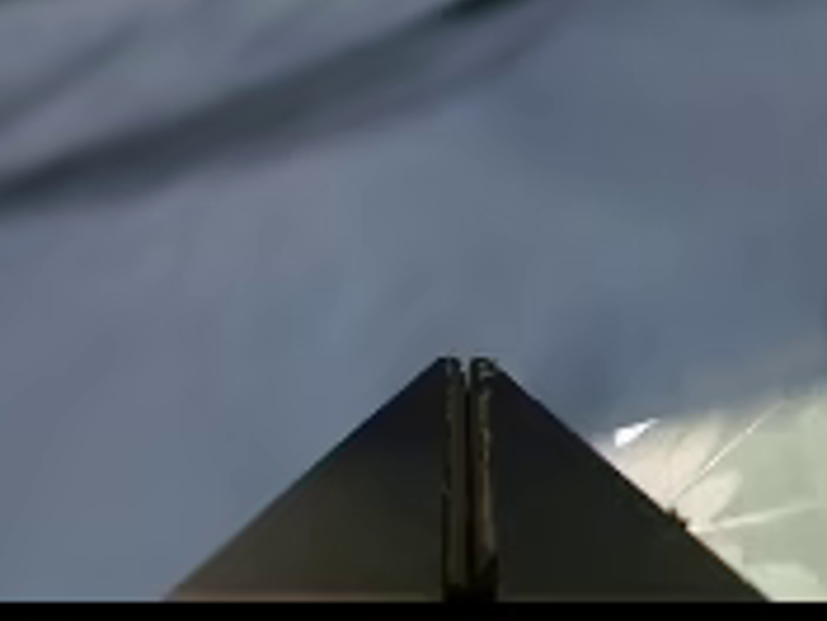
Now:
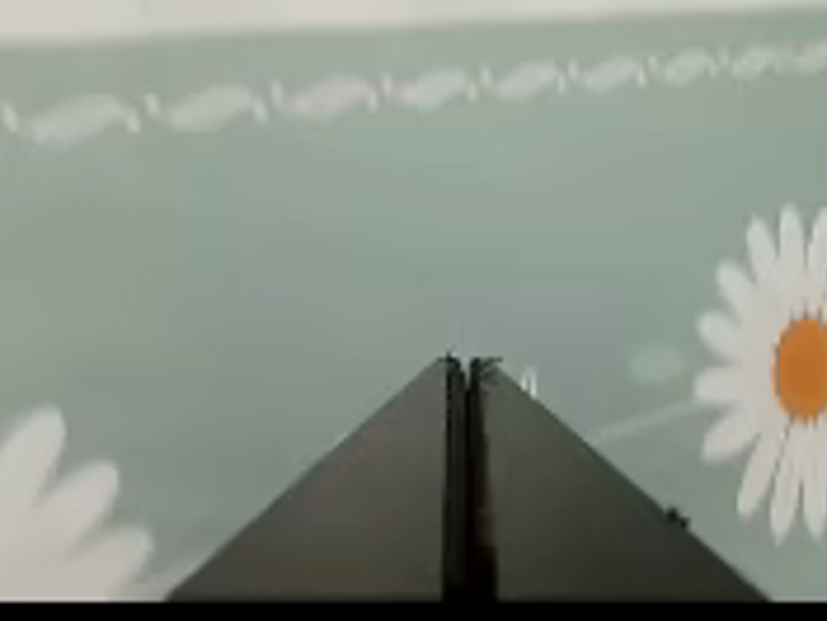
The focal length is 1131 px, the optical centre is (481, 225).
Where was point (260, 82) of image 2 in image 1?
out of view
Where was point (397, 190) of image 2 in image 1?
out of view
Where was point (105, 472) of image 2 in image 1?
out of view
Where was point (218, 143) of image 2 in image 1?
out of view
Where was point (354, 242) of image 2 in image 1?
out of view
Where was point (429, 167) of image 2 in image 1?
out of view
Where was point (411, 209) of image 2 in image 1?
out of view
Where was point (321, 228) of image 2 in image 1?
out of view
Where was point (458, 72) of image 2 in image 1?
out of view
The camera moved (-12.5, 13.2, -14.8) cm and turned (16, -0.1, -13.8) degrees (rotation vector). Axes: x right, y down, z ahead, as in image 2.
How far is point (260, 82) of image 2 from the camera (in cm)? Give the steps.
Match in image 1: out of view, so can't triangulate
Estimated depth: about 30.7 cm
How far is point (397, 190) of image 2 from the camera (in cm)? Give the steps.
Match in image 1: out of view, so can't triangulate
Estimated depth: about 33.1 cm
